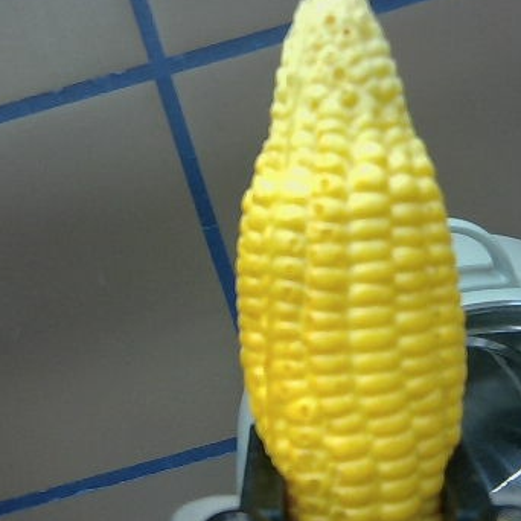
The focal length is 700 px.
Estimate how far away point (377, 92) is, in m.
0.13
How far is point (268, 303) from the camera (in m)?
0.13
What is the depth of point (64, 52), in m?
0.40
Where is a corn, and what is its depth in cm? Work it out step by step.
Pixel: (351, 319)
Edges: (238, 283), (454, 274)
Size in the image = √((454 - 238)² + (283 - 274)²) = 216 px
True size ≈ 4.1 cm
Depth = focal length × true size / size in the image = 700 × 4.1 / 216 = 13.3 cm
